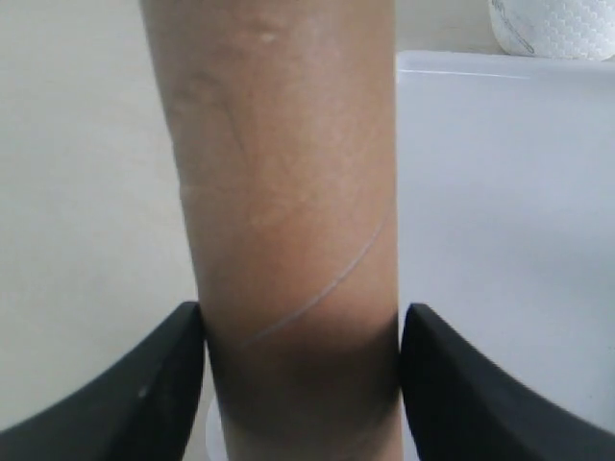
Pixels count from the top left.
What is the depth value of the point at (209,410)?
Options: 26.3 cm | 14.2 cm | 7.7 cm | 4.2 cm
26.3 cm
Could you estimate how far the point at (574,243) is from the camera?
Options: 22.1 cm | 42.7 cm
22.1 cm
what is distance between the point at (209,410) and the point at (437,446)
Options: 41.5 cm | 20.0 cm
20.0 cm
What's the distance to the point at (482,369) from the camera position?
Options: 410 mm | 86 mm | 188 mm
86 mm
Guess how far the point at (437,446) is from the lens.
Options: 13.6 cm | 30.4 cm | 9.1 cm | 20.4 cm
9.1 cm
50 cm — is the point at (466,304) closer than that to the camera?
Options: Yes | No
Yes
